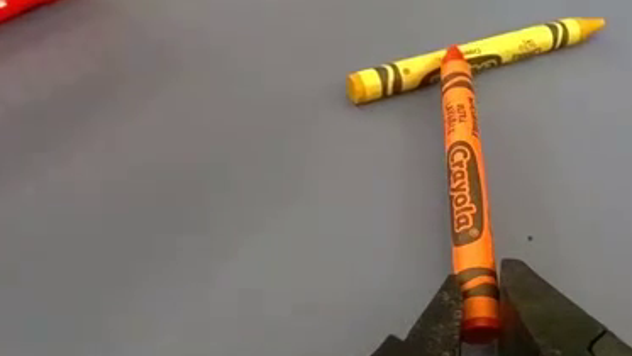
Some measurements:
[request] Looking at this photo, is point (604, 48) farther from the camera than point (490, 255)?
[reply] yes
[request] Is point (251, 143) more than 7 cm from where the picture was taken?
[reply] yes
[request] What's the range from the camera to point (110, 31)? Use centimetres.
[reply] 19.1 cm
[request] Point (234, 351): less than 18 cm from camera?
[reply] yes
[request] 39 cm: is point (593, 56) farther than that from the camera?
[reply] no
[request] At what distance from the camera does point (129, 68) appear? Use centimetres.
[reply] 17.7 cm
